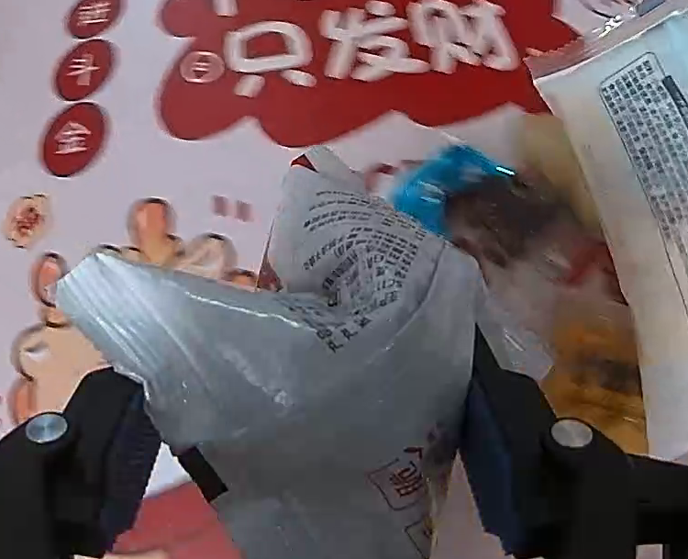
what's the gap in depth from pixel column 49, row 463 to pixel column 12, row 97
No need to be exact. Roughly 12 inches.
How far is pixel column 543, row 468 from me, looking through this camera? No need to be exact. That's 3 inches.
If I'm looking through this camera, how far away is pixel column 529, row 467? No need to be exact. Around 3 inches.
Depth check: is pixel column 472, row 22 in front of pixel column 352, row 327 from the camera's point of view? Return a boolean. false
